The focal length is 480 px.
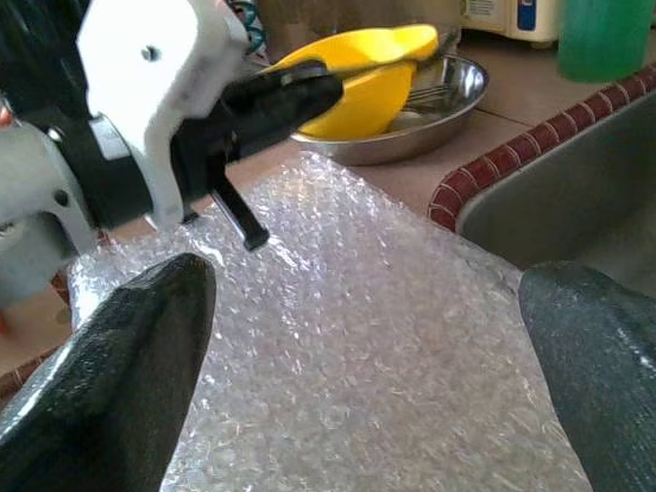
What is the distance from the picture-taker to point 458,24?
0.430m

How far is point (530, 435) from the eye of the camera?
143 mm

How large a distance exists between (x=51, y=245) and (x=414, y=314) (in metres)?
0.138

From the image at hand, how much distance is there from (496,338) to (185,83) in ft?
0.453

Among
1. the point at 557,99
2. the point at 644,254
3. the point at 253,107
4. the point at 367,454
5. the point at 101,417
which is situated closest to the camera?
the point at 101,417

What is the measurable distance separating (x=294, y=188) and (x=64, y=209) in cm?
15.0

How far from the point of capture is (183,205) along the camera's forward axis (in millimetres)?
197

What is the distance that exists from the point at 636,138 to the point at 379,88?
0.717 feet

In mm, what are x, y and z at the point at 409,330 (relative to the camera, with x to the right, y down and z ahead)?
(31, 33, 185)

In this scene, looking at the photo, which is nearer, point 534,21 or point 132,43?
point 132,43

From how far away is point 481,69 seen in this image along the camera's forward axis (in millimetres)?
330

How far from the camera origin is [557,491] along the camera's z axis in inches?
5.11

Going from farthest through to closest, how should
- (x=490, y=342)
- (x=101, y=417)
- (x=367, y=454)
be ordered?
(x=490, y=342), (x=367, y=454), (x=101, y=417)

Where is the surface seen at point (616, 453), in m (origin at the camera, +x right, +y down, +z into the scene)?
(0.042, 0.030, 0.069)

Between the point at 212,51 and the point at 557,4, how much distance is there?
1.055ft

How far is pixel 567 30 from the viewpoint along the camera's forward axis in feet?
1.154

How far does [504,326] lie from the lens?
6.88 inches

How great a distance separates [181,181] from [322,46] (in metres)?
0.204

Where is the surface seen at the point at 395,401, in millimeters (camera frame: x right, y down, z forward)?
(23, 53, 163)

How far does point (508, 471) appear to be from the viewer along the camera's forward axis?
0.137 meters

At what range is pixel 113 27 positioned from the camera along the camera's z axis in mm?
154

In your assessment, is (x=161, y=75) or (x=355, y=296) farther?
(x=355, y=296)

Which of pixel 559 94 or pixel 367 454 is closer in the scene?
pixel 367 454
